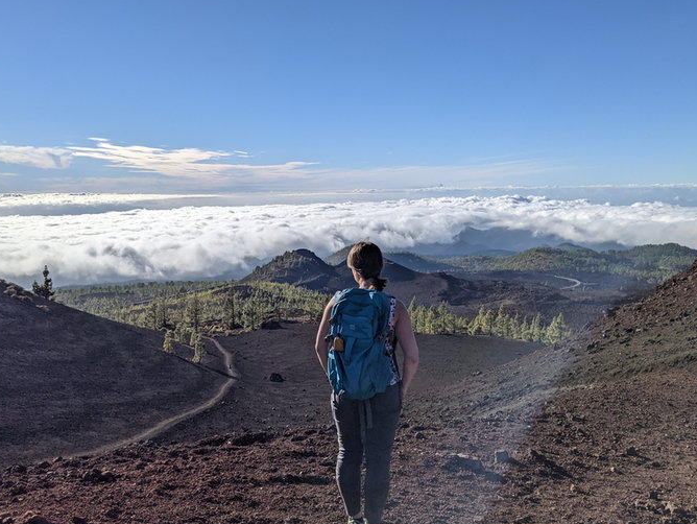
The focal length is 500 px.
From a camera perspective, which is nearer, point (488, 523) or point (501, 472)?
point (488, 523)

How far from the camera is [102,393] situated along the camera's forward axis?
975 inches

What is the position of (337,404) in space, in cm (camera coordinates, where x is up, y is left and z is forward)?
(-103, 8, 358)

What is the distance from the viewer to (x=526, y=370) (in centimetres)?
2104

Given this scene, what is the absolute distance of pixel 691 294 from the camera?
1703 centimetres

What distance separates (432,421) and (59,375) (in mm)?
21594

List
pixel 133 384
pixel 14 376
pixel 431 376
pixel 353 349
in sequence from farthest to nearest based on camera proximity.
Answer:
pixel 431 376 → pixel 133 384 → pixel 14 376 → pixel 353 349

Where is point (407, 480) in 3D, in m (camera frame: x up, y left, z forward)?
(-2.36, -0.63, 5.35)

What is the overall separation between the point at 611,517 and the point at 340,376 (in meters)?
2.96

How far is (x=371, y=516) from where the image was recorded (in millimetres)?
3770

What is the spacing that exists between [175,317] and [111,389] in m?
55.5

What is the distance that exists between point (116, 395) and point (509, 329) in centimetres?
5143

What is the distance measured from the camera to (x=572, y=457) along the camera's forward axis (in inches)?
244

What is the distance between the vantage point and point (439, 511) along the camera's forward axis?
4.59 metres

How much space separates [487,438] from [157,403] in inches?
875

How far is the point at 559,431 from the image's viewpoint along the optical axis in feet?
24.0

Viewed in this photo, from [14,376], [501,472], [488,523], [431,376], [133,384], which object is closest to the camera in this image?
[488,523]

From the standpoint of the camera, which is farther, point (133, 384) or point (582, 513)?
point (133, 384)

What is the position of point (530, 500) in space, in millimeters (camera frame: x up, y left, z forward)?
(-2336, -1780, 4871)

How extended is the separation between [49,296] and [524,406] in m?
55.9

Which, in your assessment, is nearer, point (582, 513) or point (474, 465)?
point (582, 513)

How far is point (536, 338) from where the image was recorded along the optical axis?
5965 cm

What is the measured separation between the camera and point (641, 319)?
17.7 meters
